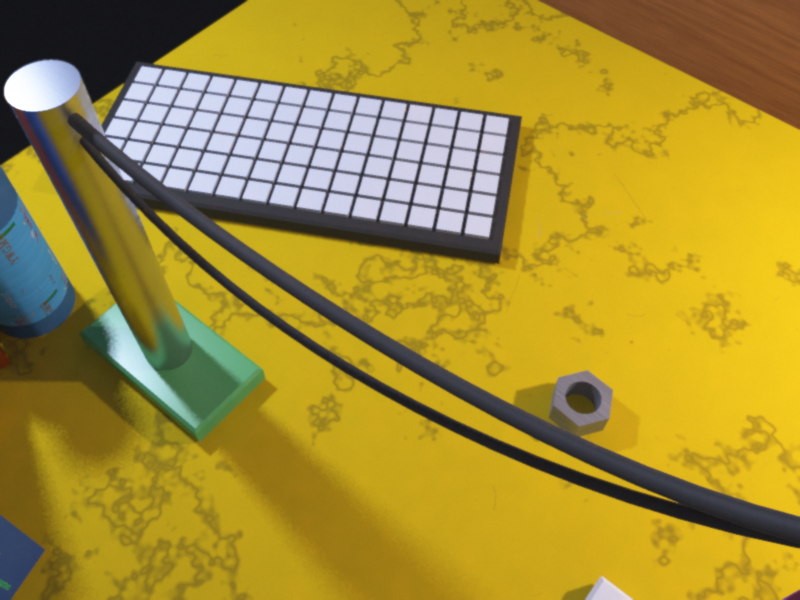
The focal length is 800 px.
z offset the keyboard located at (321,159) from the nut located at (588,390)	8.8 cm
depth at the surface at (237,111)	58.3 cm
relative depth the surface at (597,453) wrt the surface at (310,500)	-23.2 cm
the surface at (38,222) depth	54.7 cm
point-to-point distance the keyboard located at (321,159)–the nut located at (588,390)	24.2 cm
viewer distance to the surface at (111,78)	193.6 cm
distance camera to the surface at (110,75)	194.2 cm
